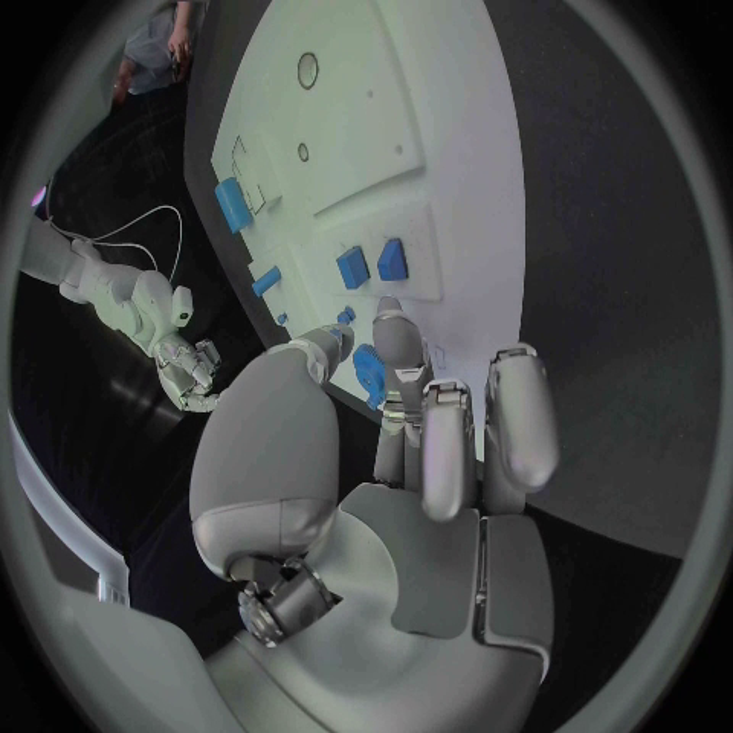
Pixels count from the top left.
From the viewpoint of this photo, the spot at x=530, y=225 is 8 cm away.
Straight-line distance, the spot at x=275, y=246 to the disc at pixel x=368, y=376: 18 cm.
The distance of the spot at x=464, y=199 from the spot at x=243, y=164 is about 22 cm.
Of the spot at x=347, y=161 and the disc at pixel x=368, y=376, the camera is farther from the disc at pixel x=368, y=376.
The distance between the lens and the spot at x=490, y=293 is 11 cm.
